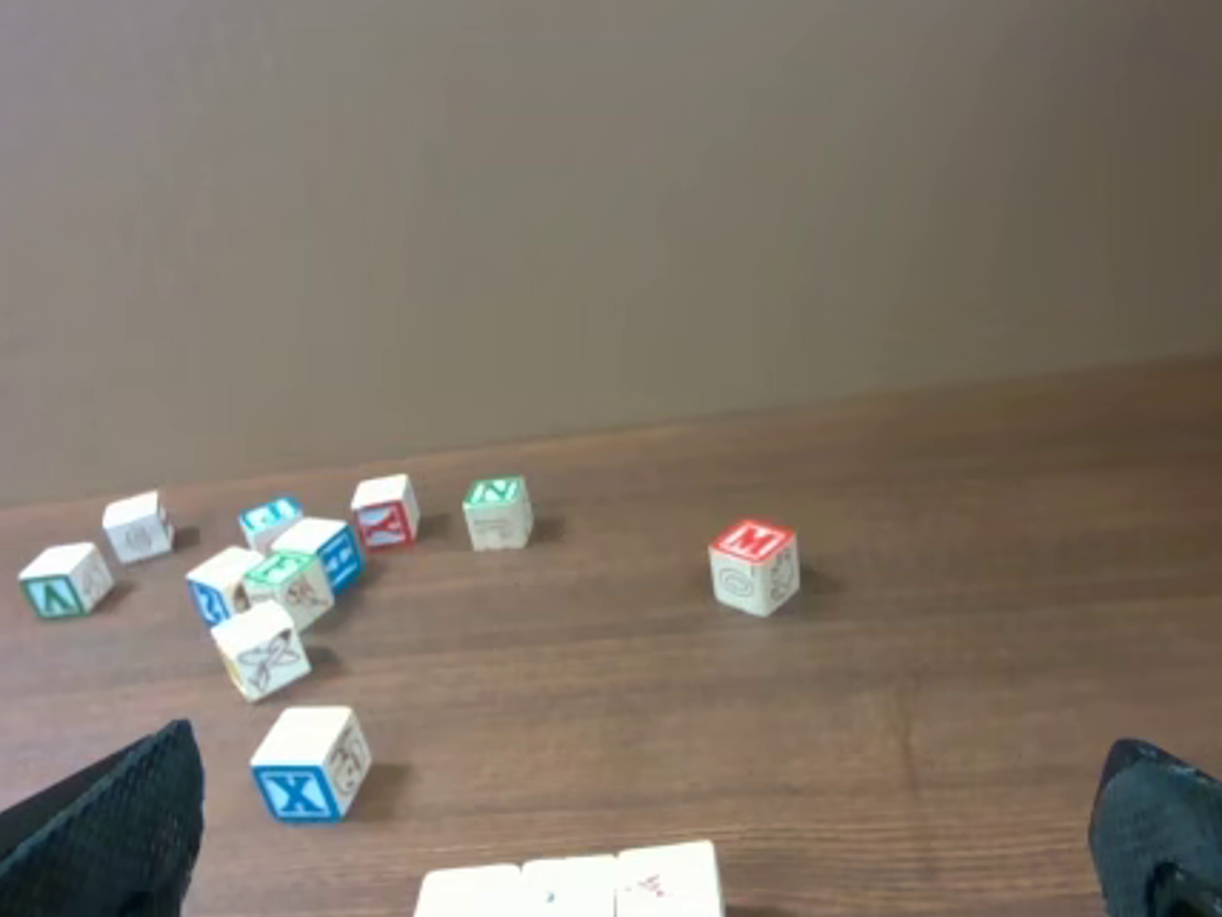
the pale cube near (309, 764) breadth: 4.4 centimeters.
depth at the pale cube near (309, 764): 33.7 centimeters.
